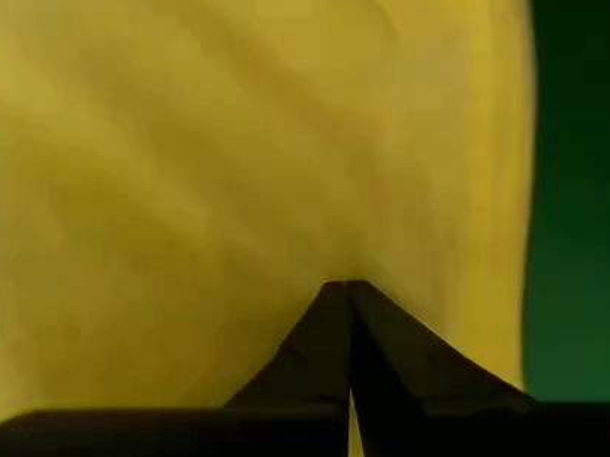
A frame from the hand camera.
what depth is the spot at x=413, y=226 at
Around 111 millimetres.
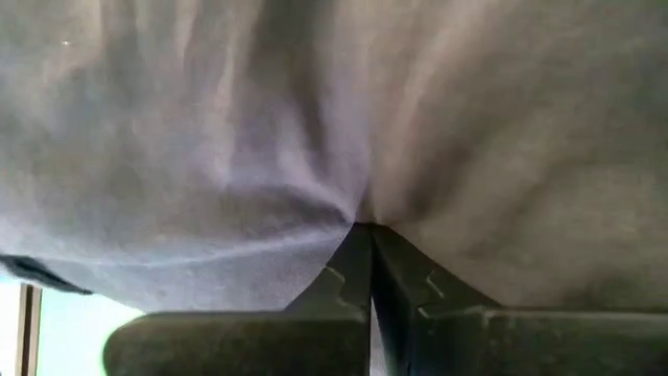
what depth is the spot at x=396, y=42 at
Around 97 millimetres.
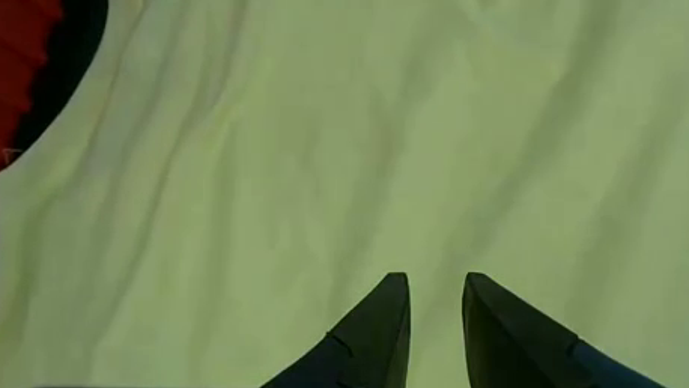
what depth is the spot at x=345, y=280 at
Around 240 millimetres.
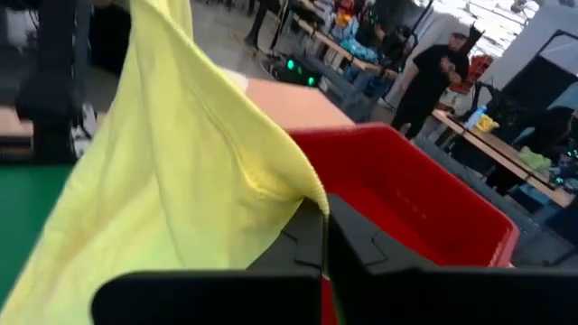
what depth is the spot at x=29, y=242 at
Around 434 millimetres.
